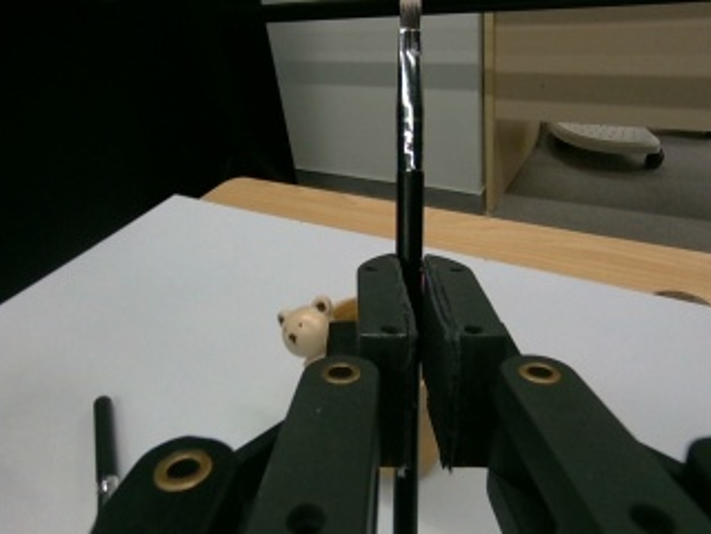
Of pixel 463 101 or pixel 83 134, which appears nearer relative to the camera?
pixel 83 134

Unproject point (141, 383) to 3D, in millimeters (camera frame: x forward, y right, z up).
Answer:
(355, -156, -85)

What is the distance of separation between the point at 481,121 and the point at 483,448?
1.48 metres

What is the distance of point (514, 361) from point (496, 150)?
1555 mm

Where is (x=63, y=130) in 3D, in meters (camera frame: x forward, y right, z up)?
(1.058, -0.633, 0.297)

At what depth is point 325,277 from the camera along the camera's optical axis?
1.393ft

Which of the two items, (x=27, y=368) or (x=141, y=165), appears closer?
(x=27, y=368)

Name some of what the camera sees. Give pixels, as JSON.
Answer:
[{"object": "thin brush", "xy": [405, 123]}]

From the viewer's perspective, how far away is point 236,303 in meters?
0.41

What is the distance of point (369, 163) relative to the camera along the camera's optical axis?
1718 millimetres

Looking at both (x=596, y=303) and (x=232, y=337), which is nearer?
(x=596, y=303)

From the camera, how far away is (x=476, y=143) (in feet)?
4.84

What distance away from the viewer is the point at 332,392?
67 mm

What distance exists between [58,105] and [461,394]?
1215mm

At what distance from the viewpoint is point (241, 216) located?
0.54 metres

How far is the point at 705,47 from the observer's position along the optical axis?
3.511 ft

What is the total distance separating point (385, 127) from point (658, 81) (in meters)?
0.78

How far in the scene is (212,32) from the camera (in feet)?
4.33
